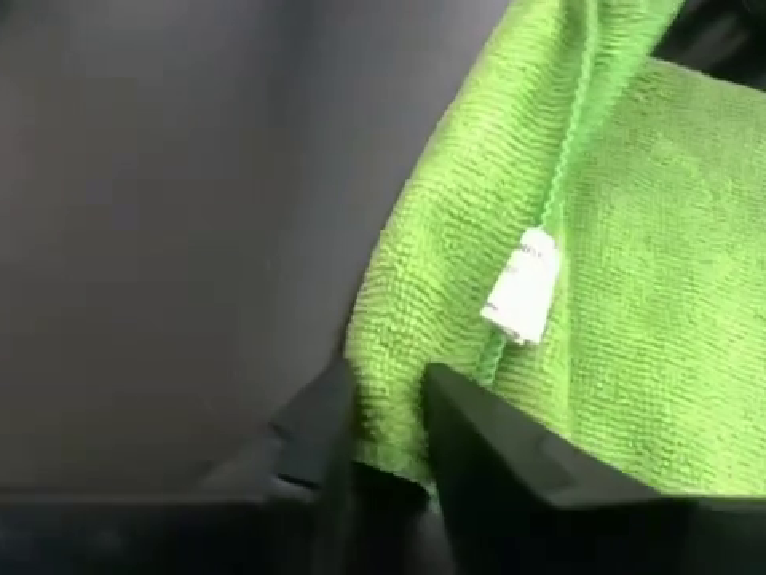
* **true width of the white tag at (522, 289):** 1.4 cm
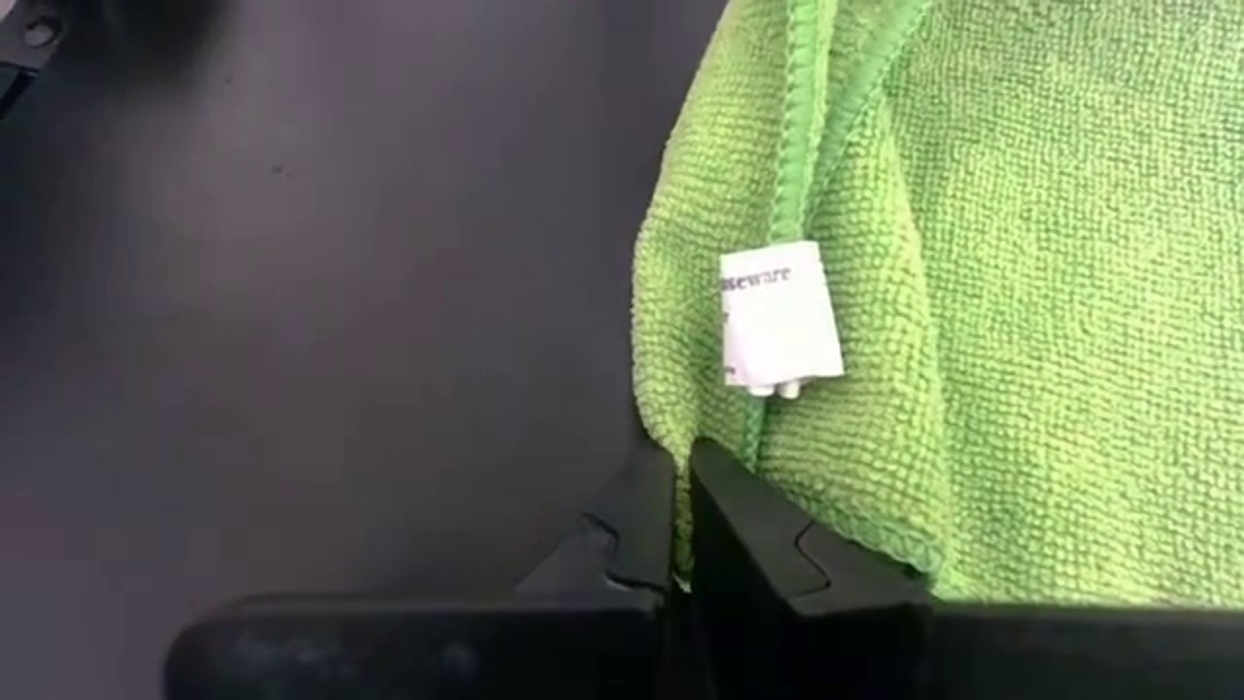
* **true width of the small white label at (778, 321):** 1.8 cm
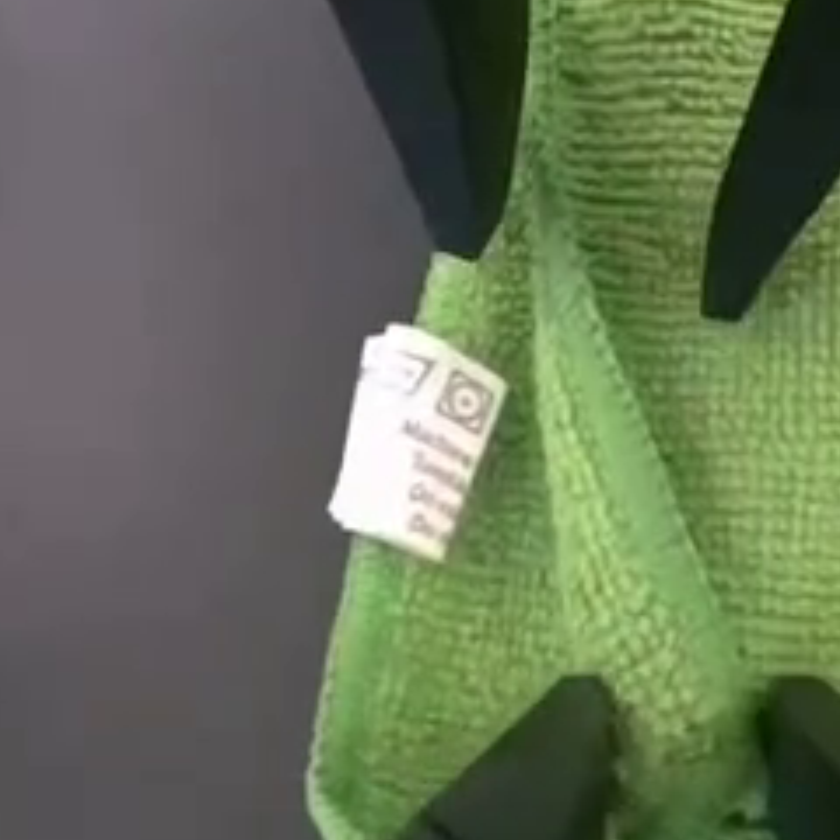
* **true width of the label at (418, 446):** 1.4 cm
